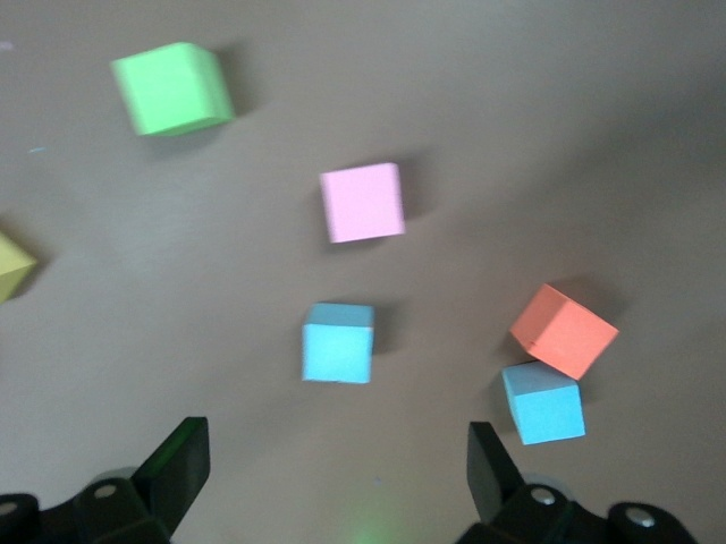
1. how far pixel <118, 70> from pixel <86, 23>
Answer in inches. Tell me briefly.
The actual distance between pixel <118, 70> and pixel <86, 23> is close to 1.8 inches.
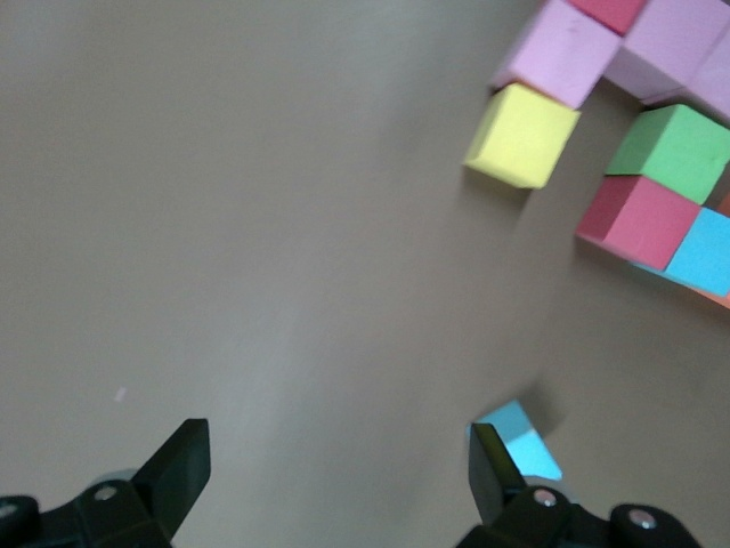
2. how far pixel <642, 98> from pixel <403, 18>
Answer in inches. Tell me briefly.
The actual distance between pixel <642, 98> and pixel <403, 18> is close to 9.0 inches.
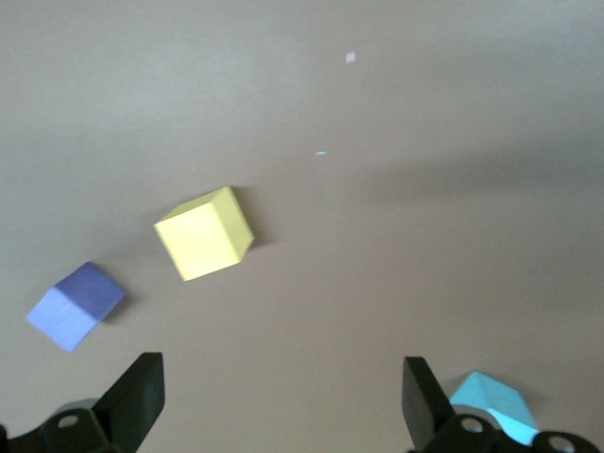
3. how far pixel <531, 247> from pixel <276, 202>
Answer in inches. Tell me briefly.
The actual distance between pixel <531, 247> and pixel <276, 202> is close to 10.5 inches.
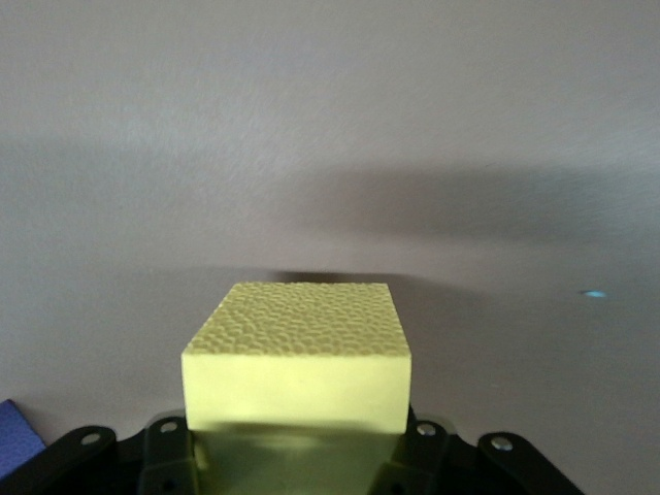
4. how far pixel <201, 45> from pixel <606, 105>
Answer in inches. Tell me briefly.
The actual distance between pixel <201, 45> and pixel <606, 105> is close to 6.8 inches.
